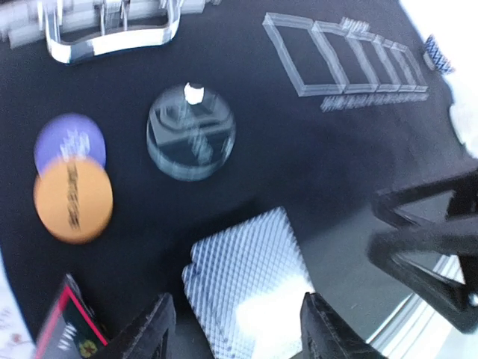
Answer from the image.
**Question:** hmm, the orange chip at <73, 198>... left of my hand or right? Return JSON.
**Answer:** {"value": "left"}

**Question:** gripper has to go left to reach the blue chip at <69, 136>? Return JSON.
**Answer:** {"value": true}

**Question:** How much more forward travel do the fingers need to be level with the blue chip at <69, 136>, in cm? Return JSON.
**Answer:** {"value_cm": 7.0}

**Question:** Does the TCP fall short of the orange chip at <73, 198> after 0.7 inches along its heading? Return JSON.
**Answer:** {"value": true}

